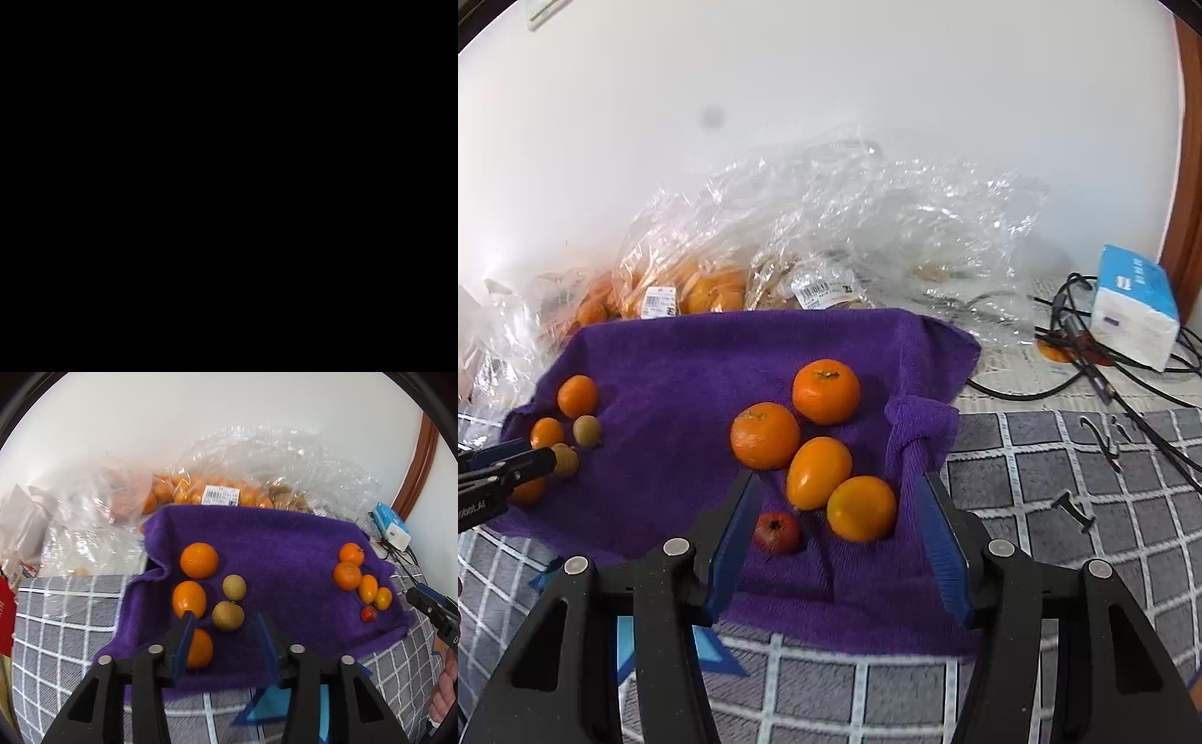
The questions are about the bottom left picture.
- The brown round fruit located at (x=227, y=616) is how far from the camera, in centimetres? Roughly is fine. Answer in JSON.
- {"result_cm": 15}
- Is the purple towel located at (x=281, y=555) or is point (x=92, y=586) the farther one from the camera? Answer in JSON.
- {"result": "purple towel located at (x=281, y=555)"}
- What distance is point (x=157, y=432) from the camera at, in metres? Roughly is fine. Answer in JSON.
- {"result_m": 0.24}
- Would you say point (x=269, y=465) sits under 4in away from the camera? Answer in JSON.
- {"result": false}
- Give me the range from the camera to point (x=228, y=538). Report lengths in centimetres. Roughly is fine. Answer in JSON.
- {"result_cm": 23}
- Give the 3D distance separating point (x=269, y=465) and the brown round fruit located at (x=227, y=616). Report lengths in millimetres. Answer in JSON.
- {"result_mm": 280}
